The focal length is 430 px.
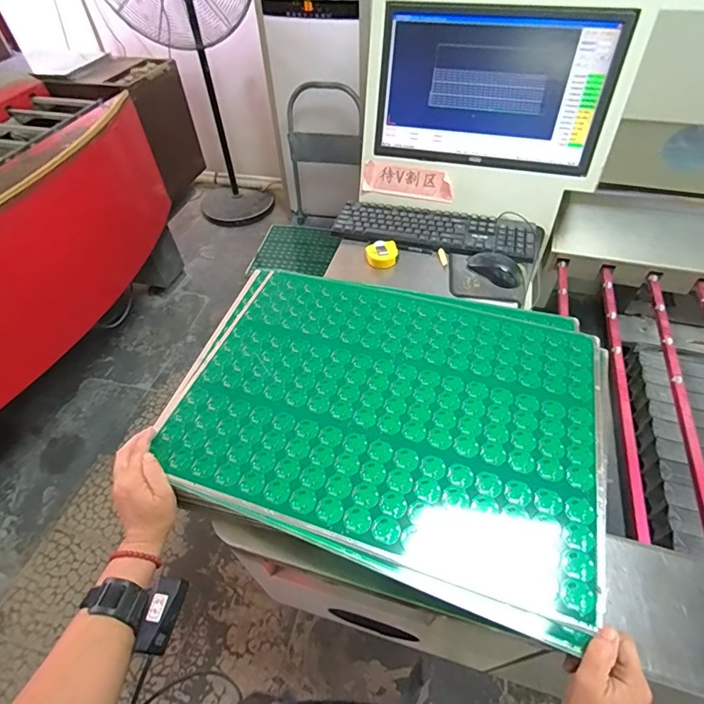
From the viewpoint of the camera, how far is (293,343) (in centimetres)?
65.9

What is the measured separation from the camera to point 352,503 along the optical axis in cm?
49.6

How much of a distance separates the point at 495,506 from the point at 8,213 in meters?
1.249

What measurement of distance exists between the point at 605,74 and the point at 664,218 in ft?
1.269

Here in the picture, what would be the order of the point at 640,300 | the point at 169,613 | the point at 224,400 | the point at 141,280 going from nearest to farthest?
the point at 169,613 < the point at 224,400 < the point at 640,300 < the point at 141,280

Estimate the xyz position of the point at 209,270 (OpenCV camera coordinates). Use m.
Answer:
(-0.735, -0.418, 2.188)

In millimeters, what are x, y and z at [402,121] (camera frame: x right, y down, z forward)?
(108, -490, 902)

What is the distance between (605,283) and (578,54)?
464 mm

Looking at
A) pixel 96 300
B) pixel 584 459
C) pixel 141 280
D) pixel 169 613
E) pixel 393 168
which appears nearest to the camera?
pixel 169 613

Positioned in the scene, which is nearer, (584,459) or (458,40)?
(584,459)

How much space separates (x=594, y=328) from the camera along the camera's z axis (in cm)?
128.7

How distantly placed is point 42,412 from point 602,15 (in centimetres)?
212.6

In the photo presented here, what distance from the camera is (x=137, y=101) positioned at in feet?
5.065

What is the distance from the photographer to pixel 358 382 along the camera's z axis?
1.998 ft

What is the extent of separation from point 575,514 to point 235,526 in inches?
16.09

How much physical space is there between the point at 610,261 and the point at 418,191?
0.473m

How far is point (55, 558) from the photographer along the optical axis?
1.357m

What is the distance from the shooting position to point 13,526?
4.631 ft

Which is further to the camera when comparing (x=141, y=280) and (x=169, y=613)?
(x=141, y=280)

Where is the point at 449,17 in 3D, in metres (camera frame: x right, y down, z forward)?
(0.184, -0.630, 0.802)

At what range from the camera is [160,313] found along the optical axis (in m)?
2.016

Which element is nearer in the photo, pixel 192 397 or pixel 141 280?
pixel 192 397

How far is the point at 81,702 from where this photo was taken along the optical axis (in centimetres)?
38.2
